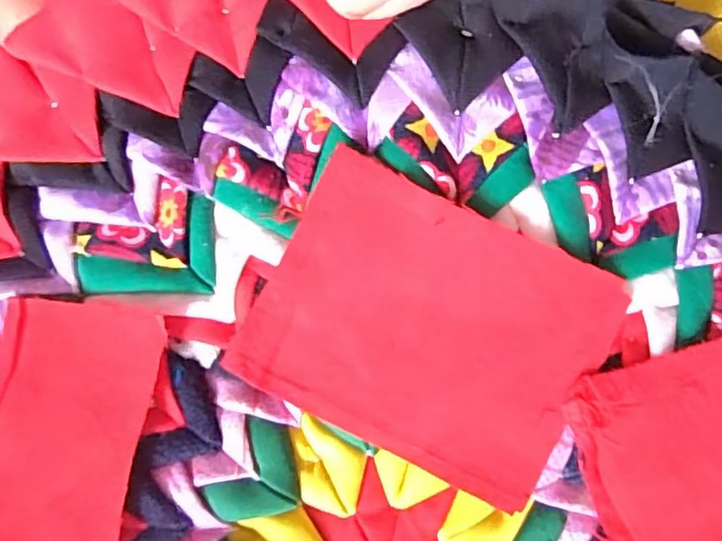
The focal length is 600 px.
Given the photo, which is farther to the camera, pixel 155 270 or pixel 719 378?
pixel 155 270

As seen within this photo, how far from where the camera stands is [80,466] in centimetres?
14.0

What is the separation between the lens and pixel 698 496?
121 millimetres

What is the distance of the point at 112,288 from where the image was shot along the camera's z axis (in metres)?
0.150

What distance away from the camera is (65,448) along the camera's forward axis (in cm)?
14.2

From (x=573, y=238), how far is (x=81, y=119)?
0.391ft

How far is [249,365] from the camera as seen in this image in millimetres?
135

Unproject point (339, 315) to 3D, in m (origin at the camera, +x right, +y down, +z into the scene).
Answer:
(-0.004, 0.010, 0.134)

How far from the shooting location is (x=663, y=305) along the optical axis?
0.131 meters

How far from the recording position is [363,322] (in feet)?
0.436

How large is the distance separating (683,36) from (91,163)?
0.139 m

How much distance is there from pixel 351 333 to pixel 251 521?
0.046 m

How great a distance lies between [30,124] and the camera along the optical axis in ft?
0.510

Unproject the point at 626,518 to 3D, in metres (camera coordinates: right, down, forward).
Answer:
(0.056, 0.052, 0.123)

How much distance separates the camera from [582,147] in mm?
129

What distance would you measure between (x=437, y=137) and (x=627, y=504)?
0.290 feet

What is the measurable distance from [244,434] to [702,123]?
0.123 metres

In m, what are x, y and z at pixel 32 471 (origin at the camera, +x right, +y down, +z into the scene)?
(-0.070, 0.043, 0.142)

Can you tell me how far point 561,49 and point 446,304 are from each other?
2.40 inches

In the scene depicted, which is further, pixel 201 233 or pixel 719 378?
pixel 201 233

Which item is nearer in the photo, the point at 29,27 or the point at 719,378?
the point at 719,378
